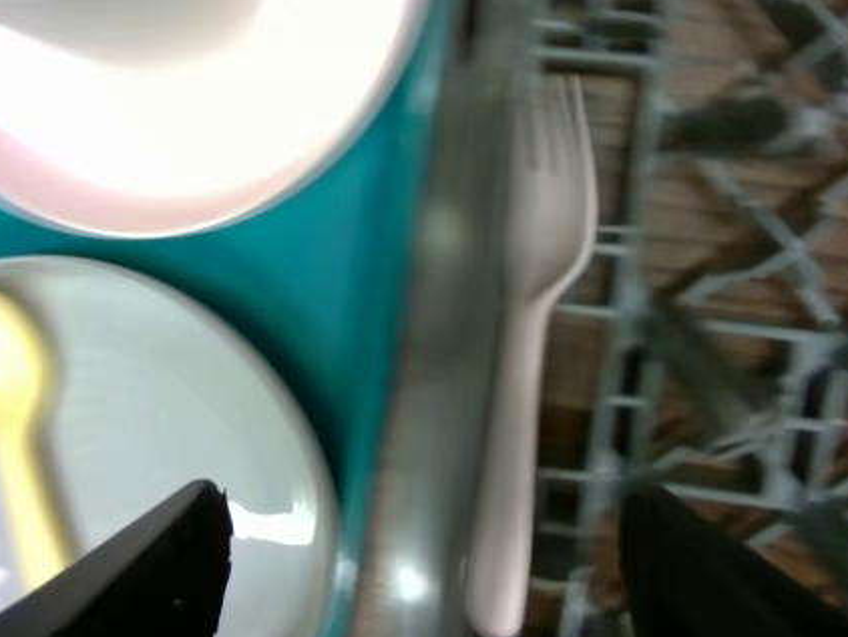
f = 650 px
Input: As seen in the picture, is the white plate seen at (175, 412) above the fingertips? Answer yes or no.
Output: Yes.
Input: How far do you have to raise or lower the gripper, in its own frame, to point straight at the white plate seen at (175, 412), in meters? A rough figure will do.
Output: Down: 0.07 meters.
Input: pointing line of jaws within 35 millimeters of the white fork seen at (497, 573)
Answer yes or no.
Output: No.
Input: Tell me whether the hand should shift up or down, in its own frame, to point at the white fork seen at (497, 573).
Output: Down.
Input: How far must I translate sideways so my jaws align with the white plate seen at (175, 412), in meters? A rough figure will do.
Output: Left: 0.09 meters.
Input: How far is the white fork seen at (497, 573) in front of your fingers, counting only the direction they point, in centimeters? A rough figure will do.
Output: 6 centimeters.
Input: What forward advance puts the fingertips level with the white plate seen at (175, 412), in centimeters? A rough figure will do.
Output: 12 centimeters.
